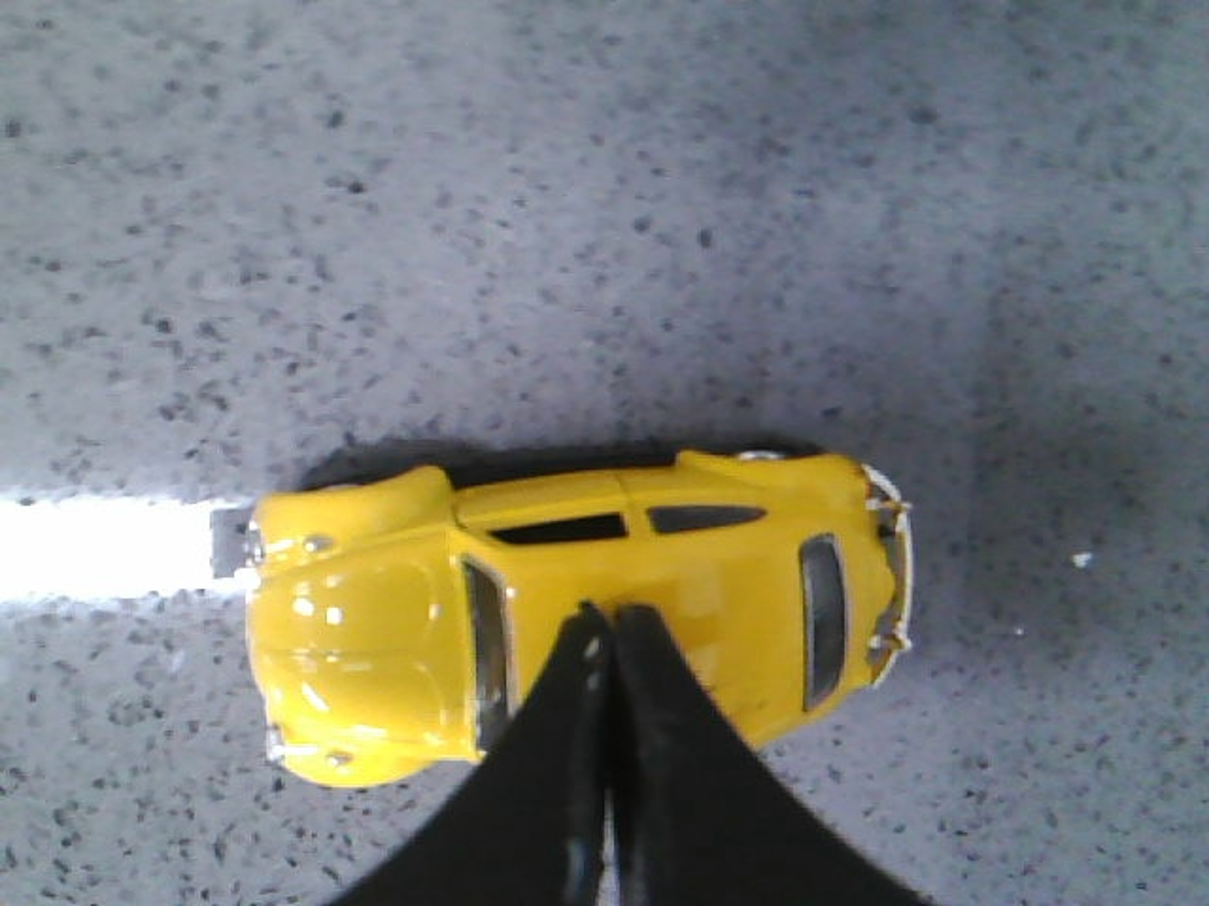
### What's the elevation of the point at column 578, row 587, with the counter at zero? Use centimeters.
3.7 cm

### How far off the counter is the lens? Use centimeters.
16.2 cm

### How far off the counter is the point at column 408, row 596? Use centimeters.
2.9 cm

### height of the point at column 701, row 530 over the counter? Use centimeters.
3.2 cm

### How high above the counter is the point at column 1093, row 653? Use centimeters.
0.0 cm

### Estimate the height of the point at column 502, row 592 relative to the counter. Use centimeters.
3.5 cm

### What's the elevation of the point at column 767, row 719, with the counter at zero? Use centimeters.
3.6 cm

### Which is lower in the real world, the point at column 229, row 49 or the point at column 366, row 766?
the point at column 229, row 49

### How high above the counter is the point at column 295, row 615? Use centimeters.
2.6 cm

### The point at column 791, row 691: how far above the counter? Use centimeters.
3.4 cm

